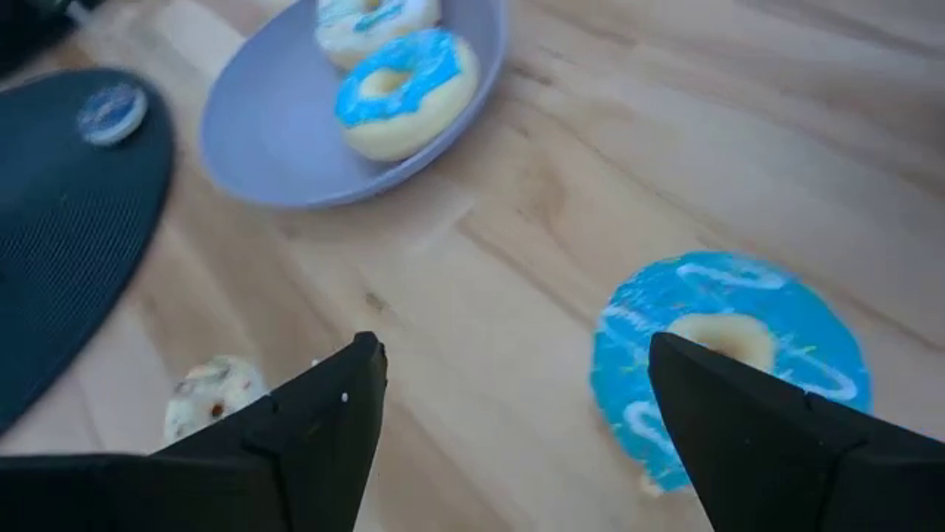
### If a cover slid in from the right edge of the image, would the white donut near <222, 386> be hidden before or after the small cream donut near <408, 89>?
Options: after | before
after

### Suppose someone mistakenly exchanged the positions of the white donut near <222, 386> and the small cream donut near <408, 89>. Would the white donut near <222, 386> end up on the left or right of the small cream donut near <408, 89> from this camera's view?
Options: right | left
right

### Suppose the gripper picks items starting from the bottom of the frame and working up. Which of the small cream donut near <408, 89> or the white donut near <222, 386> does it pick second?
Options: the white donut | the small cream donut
the small cream donut

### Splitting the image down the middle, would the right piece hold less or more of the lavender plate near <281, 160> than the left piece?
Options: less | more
less

